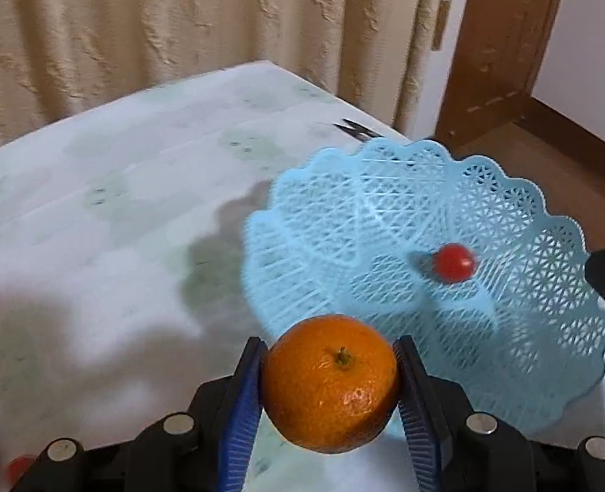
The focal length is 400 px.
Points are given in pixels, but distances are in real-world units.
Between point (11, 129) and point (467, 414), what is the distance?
0.73m

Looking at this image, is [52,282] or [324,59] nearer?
[52,282]

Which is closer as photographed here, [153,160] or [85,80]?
[153,160]

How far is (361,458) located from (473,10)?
1494 mm

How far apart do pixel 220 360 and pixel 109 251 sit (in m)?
0.12

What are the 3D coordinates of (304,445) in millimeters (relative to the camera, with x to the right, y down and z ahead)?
(0, 52, 96)

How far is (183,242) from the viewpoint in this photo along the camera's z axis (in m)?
0.27

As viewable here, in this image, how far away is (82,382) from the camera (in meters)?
0.20

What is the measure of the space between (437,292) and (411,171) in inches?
3.54

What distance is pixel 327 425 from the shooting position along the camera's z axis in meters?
0.09

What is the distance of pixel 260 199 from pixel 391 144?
107 mm

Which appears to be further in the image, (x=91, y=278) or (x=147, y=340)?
(x=91, y=278)

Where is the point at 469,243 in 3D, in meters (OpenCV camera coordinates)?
(0.119, -0.002, 0.270)

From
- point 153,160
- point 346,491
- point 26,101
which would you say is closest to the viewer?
point 346,491

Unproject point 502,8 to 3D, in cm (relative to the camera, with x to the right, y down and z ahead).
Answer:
(79.5, -96.8, 127.9)

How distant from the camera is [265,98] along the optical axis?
0.43m

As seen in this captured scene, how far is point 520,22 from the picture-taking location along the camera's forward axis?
142.8cm

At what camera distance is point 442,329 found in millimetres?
229

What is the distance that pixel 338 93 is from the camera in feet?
2.93

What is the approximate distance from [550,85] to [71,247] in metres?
2.41

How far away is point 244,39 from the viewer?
27.31 inches

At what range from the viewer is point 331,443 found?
0.301ft

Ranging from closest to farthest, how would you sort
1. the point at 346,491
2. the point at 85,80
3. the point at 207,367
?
the point at 346,491 → the point at 207,367 → the point at 85,80
